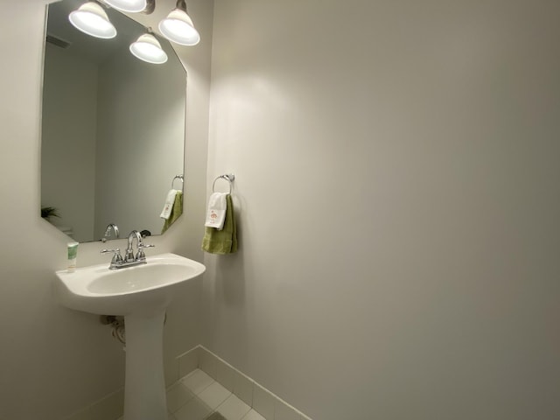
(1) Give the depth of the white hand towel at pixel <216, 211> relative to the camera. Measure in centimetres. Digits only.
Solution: 133.0
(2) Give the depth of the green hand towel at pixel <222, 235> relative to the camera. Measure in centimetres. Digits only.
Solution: 133.0
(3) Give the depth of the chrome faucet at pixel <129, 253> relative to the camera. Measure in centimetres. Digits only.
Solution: 119.4
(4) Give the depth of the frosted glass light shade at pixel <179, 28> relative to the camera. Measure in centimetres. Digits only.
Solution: 116.9
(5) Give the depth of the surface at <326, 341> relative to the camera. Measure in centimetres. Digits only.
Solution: 110.9
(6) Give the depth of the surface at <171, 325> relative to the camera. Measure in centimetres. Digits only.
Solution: 141.9
